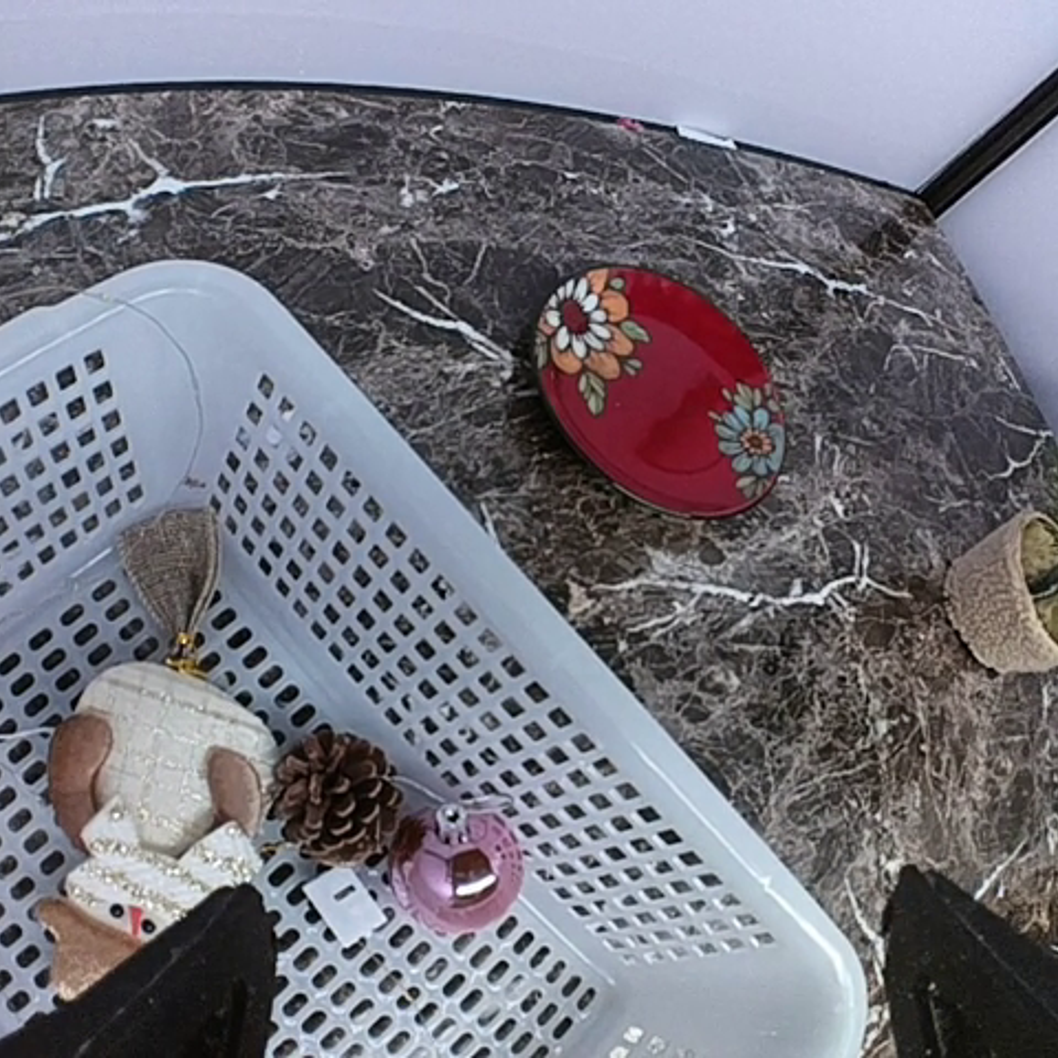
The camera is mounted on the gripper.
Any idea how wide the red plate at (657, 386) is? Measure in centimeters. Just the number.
15.6

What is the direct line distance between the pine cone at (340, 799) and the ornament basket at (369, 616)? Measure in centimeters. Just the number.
6.2

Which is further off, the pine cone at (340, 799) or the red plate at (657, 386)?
red plate

